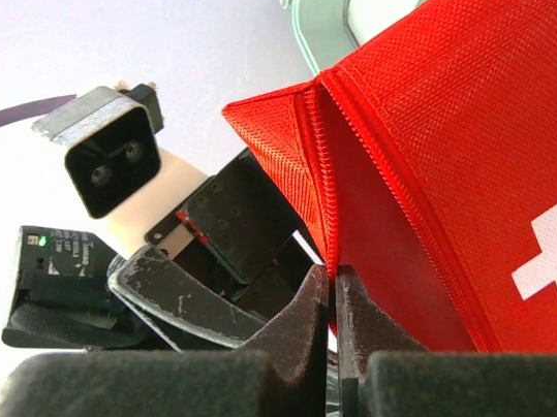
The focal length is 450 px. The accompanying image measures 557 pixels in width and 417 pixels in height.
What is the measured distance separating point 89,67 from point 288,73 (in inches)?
11.53

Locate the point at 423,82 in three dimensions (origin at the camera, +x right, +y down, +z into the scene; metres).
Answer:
(0.040, -0.035, 0.121)

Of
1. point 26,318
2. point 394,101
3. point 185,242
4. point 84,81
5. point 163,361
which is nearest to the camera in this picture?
point 163,361

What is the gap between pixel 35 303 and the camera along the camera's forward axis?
0.241m

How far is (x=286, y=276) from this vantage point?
24.6cm

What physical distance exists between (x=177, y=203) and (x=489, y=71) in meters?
0.152

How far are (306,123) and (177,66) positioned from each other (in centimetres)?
63.2

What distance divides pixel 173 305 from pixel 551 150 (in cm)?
14.6

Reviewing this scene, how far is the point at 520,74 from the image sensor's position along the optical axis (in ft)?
0.399

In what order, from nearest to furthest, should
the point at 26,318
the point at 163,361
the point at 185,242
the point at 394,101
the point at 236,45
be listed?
the point at 163,361 → the point at 394,101 → the point at 185,242 → the point at 26,318 → the point at 236,45

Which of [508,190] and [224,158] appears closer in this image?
[508,190]

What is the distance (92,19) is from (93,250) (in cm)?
52.0

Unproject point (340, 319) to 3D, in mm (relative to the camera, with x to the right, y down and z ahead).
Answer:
(13, 24, 94)

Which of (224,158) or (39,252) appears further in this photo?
(224,158)

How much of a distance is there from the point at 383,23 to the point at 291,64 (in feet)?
0.780

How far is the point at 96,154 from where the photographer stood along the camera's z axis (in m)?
0.193

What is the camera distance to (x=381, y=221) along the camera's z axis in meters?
0.143

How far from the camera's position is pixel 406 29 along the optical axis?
0.127m

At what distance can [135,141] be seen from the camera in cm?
20.5

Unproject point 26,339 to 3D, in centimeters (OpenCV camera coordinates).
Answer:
(-13.6, 7.2, 26.0)

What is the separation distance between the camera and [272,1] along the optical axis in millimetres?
731

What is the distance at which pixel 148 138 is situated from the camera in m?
0.210

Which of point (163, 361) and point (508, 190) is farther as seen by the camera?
point (508, 190)
